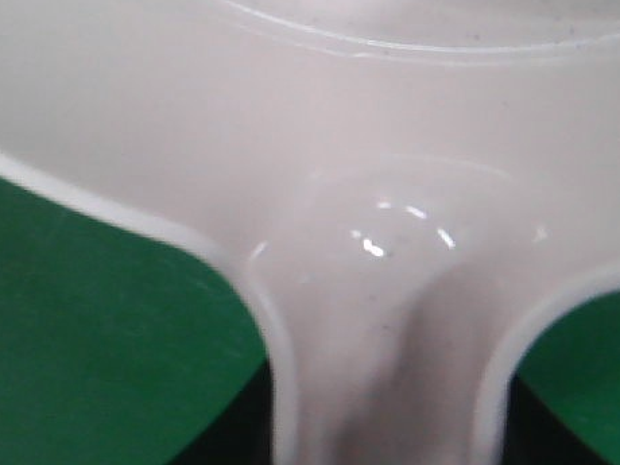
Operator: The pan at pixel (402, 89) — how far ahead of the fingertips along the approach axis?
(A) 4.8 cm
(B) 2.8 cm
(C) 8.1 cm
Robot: B
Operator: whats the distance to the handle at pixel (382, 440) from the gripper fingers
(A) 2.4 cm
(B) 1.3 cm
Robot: A
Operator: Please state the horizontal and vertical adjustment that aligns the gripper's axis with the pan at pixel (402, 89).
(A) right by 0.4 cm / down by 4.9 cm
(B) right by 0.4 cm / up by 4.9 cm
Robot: B
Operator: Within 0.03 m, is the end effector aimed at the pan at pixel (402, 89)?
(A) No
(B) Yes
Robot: A
